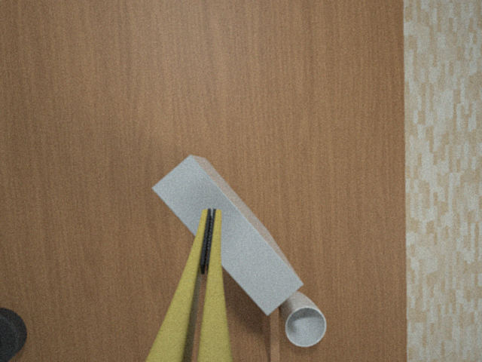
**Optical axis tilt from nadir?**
6°.

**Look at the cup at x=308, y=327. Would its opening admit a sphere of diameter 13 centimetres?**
No.

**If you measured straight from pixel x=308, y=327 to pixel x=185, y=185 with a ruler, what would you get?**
35 centimetres.

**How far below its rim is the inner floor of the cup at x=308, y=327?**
6 centimetres.

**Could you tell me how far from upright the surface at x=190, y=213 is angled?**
90°.

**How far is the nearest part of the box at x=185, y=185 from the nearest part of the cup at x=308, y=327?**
10 centimetres.

